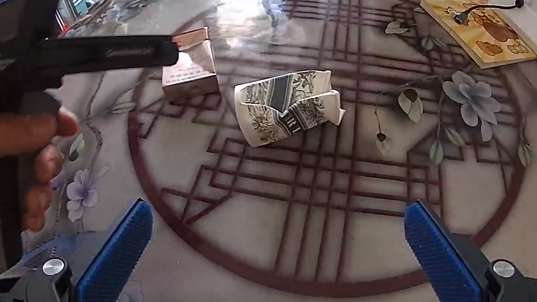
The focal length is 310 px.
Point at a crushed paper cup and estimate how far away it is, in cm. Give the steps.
Location: (278, 107)
Opposite edges: (237, 118), (337, 91)
Span in the image = sqrt((337 - 237)**2 + (118 - 91)**2) = 104 px
Real span ~ 7.7 cm
Depth = focal length * real span / span in the image = 310 * 7.7 / 104 = 23.0 cm
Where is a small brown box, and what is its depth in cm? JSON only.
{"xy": [191, 77], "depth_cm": 29.3}
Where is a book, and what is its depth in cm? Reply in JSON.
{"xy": [487, 38], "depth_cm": 34.8}
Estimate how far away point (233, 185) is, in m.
0.241
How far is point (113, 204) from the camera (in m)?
0.231
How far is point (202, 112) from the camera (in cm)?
29.4
